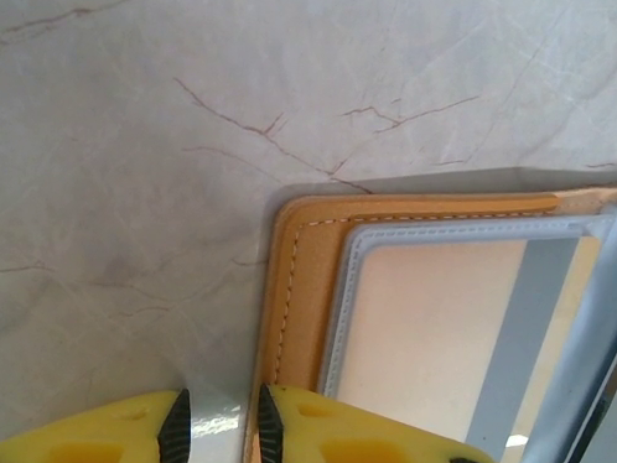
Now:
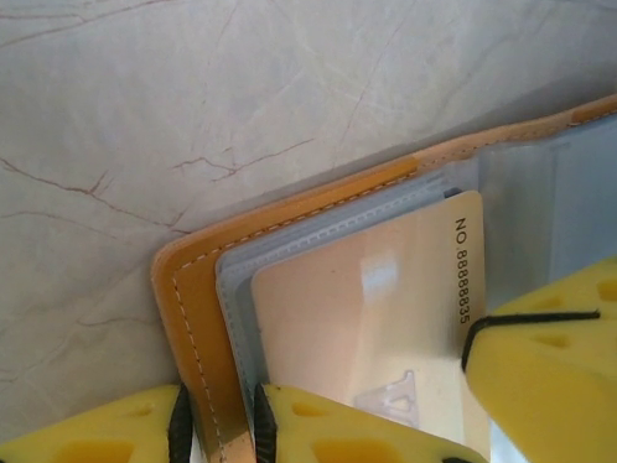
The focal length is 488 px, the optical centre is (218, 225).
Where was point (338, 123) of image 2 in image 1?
[506, 81]
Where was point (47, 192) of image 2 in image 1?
[226, 129]
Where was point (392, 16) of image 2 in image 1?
out of view
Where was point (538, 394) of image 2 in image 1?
out of view
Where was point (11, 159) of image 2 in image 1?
[200, 93]
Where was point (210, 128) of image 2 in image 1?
[383, 76]
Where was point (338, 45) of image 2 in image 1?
out of view
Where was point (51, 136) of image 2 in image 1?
[238, 73]
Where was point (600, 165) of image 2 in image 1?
out of view
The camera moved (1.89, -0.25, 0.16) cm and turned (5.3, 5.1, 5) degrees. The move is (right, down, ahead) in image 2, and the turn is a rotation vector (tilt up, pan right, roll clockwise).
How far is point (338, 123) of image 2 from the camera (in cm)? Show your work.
Match in image 1: (506, 81)
Lens distortion: small
With the camera's turn undone = (506, 81) rotated by (-5.3, -5.1, -5) degrees = (434, 113)
Disparity in x = 434 − 338 = 96 px
Pixels from centre = 434 − 218 = 216 px
Depth = (focal length × move right − pixels from centre × move ahead) ÷ disparity = (488 × 1.89 − 216 × 0.16) ÷ 96 = (922.32 − 34.56) ÷ 96 = 887.76 ÷ 96 = 9.2 cm
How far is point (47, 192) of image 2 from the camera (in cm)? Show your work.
Match in image 1: (226, 129)
Lens distortion: small
With the camera's turn undone = (226, 129) rotated by (-5.3, -5.1, -5) degrees = (176, 176)
Disparity in x = 176 − 47 = 129 px
Pixels from centre = 176 − 218 = -42 px
Depth = (focal length × move right − pixels from centre × move ahead) ÷ disparity = (488 × 1.89 − (-42) × 0.16) ÷ 129 = (922.32 − (-6.72)) ÷ 129 = 929.04 ÷ 129 = 7.2 cm
